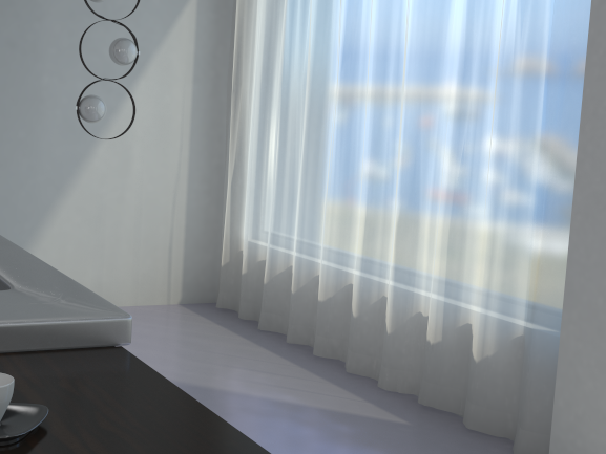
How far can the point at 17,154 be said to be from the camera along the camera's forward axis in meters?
5.74

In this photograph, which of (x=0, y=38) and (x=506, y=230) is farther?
(x=0, y=38)

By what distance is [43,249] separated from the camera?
5900 mm

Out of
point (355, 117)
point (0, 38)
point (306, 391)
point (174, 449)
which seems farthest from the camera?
point (0, 38)

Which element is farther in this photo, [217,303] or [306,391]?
[217,303]

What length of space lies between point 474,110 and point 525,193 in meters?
0.47

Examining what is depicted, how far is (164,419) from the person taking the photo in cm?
131

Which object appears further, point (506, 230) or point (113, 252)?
point (113, 252)

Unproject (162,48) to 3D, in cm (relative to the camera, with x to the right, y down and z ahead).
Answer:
(-93, -118, 613)

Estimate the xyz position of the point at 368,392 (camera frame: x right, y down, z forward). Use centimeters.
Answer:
(32, 81, 458)

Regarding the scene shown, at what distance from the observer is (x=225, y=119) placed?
6.42 metres

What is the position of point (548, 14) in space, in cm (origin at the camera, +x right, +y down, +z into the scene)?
(99, -86, 378)

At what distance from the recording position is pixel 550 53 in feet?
12.0

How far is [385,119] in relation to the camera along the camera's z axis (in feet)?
15.4

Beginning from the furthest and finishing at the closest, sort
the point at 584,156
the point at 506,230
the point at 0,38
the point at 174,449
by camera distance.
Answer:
the point at 0,38 → the point at 506,230 → the point at 584,156 → the point at 174,449

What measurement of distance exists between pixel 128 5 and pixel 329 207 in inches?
80.2

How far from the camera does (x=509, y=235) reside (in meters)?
3.91

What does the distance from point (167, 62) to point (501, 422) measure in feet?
11.1

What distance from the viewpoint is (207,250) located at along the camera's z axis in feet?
21.3

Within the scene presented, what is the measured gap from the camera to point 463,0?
411 centimetres

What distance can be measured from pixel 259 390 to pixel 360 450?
2.84 ft

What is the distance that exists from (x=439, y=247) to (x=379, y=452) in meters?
1.01

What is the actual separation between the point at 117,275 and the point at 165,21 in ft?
5.62
